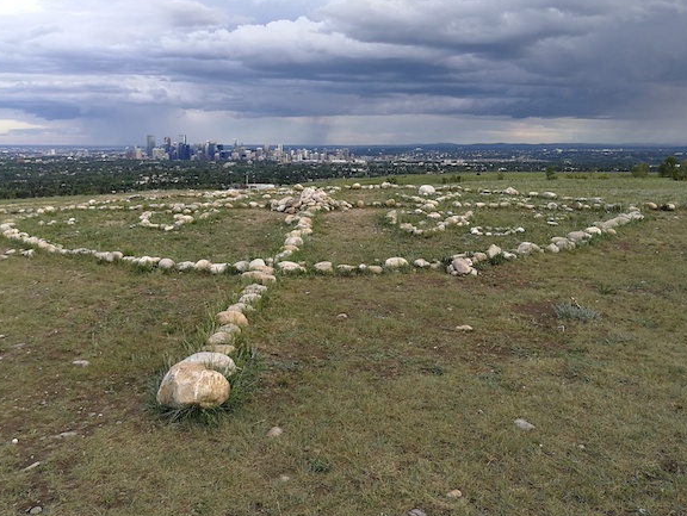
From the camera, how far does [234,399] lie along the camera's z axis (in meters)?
6.25

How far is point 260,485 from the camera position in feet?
16.0

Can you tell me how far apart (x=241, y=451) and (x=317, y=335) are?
3213 mm

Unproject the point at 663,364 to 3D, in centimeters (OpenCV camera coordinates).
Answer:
(430, 142, 737)

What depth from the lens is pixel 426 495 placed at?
15.5 feet

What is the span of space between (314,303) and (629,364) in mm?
5173

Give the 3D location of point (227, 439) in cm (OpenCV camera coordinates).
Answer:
(-121, 188, 561)

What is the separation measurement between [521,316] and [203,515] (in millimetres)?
6559

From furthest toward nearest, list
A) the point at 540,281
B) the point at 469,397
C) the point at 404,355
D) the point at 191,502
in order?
the point at 540,281 > the point at 404,355 > the point at 469,397 > the point at 191,502

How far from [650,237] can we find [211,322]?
41.7 ft

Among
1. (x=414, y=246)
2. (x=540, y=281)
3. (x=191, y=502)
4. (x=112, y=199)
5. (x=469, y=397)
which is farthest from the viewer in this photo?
(x=112, y=199)

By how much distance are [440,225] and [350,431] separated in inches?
457

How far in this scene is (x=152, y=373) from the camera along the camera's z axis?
7.16 metres

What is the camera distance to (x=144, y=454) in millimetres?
5338

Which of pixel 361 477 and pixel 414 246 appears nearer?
pixel 361 477

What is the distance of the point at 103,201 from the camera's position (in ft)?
76.9

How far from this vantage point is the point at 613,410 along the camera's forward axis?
20.1 ft

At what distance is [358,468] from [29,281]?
9.65m

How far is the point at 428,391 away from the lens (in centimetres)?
661

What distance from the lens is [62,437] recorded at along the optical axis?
18.6ft

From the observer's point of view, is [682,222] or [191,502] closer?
[191,502]

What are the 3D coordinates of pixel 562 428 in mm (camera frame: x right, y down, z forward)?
(2306, 1795, 5783)

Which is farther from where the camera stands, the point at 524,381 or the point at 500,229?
the point at 500,229
